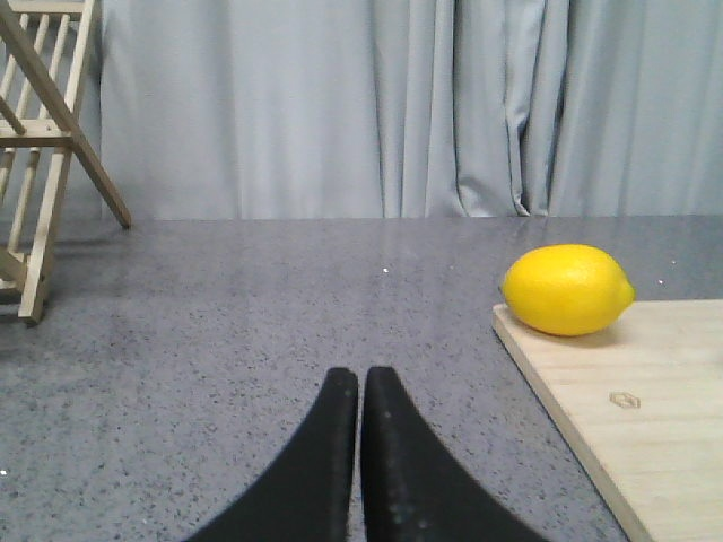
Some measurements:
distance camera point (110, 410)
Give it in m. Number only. 0.354
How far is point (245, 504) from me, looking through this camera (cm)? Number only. 6.8
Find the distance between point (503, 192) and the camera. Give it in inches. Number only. 30.4
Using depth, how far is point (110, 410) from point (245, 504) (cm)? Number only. 32.9
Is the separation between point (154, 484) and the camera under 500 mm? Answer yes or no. yes
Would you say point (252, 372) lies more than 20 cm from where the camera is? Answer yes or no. yes
